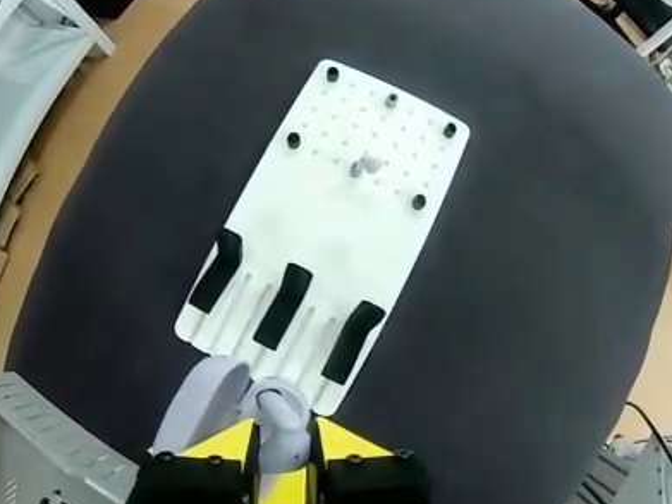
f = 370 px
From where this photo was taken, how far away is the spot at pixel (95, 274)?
Roughly 11.9 inches from the viewpoint.
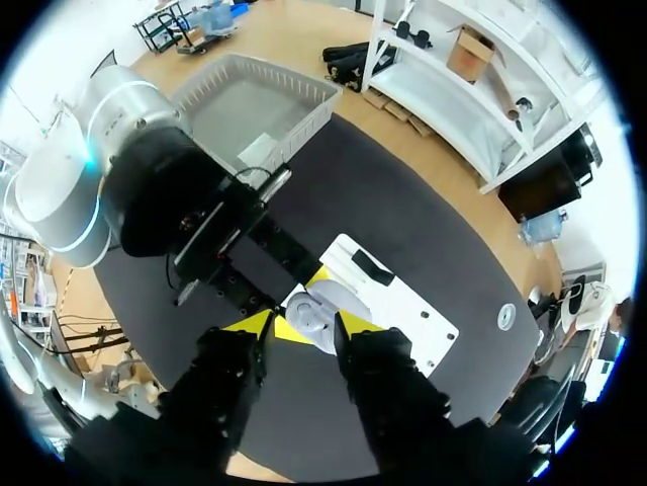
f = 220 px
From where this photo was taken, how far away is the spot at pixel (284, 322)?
Roughly 5.4 inches from the viewpoint.
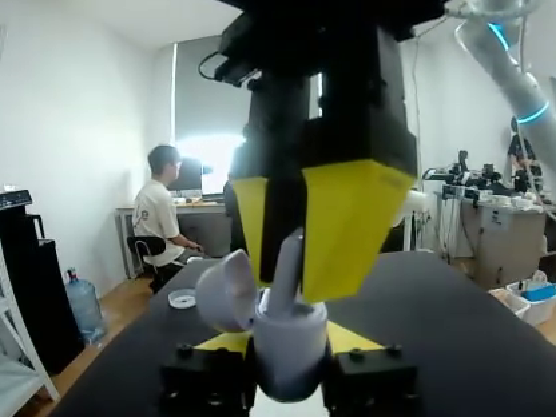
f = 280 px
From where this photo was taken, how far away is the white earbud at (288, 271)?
Roughly 3.1 inches from the viewpoint.
